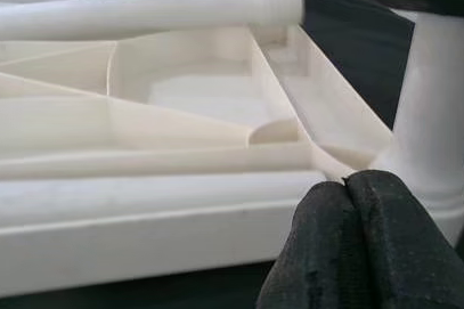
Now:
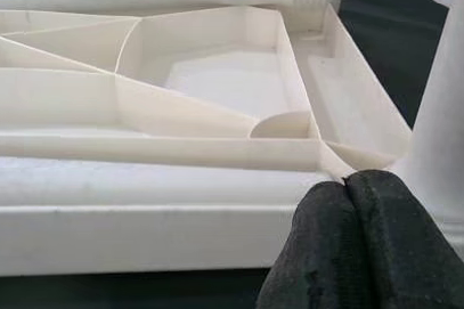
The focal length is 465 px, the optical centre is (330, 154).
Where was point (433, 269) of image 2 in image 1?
on the gripper
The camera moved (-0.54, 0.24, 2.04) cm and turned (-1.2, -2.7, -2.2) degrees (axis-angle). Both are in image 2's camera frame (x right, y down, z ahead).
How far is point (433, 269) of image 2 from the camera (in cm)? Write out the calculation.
Same point in image 1: it moves with the camera, so can't triangulate
Estimated depth ≈ 6.3 cm
